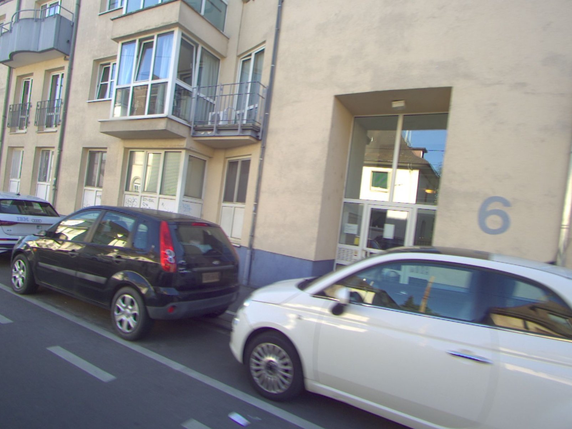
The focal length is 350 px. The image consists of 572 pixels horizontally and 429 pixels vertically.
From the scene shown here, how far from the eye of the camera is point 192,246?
4.44 m

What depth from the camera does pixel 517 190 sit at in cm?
579

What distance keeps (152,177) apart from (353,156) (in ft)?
17.6

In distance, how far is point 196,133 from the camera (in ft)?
29.1

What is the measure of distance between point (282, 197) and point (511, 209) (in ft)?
13.6

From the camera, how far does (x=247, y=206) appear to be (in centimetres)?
853

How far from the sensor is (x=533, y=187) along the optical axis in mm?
5714

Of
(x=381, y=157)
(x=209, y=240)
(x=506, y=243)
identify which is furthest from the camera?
(x=381, y=157)

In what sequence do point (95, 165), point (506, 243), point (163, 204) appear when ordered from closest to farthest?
point (506, 243) → point (163, 204) → point (95, 165)

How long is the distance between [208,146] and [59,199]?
5.92 meters

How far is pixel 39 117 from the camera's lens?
12.4 metres

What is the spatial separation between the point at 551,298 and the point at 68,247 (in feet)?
17.0

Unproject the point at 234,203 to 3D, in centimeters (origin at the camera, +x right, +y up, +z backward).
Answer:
(-134, 27, -912)

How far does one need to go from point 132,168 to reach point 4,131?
25.9 feet

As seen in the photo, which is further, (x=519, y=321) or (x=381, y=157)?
(x=381, y=157)

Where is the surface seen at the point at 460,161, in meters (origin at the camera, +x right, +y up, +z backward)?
(2.91, 0.85, -6.06)

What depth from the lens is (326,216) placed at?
751 cm

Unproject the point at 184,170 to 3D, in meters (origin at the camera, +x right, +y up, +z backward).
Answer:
(-2.65, 1.10, -9.11)

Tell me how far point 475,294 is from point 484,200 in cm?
392

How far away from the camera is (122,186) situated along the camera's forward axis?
396 inches

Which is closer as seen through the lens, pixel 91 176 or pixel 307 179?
pixel 307 179

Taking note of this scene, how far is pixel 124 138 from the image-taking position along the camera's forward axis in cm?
969

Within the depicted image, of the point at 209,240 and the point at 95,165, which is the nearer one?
the point at 209,240
